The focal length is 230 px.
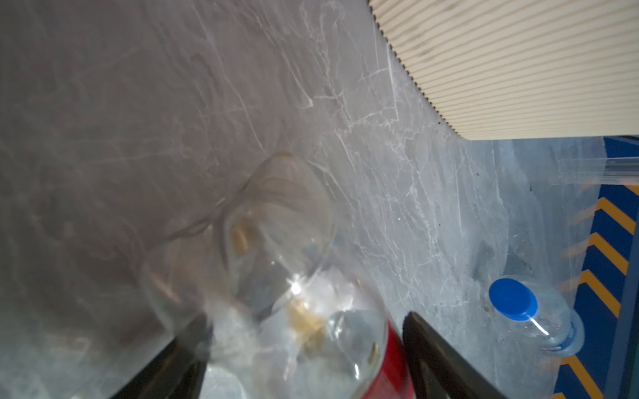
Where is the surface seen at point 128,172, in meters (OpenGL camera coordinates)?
(-0.072, 0.010, -0.083)

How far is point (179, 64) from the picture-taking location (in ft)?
0.291

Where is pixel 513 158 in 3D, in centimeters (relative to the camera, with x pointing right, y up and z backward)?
(21.7, 4.3, -26.9)

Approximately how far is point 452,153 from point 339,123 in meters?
0.122

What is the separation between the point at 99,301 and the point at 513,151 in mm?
363

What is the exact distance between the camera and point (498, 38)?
0.374 ft

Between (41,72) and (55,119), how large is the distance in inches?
0.53

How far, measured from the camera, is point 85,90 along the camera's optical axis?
75 mm

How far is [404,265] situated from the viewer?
178 millimetres

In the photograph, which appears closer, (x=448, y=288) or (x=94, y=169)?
(x=94, y=169)

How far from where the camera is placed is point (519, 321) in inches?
8.16

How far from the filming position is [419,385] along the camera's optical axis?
0.085 metres

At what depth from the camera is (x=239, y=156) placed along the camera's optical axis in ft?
0.345

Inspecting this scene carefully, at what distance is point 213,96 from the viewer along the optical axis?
0.097 m

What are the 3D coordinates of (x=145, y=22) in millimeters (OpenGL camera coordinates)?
(-65, 62, -82)

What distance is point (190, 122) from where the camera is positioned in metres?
0.093

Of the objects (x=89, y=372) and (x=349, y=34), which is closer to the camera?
(x=89, y=372)

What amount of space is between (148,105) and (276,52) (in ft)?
0.201

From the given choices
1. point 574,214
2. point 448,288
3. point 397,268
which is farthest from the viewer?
point 574,214

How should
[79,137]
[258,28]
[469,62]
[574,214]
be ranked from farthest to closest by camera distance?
[574,214] → [469,62] → [258,28] → [79,137]

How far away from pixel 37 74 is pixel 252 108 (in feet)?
0.230

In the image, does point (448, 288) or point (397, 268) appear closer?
point (397, 268)

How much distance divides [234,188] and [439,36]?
0.432ft
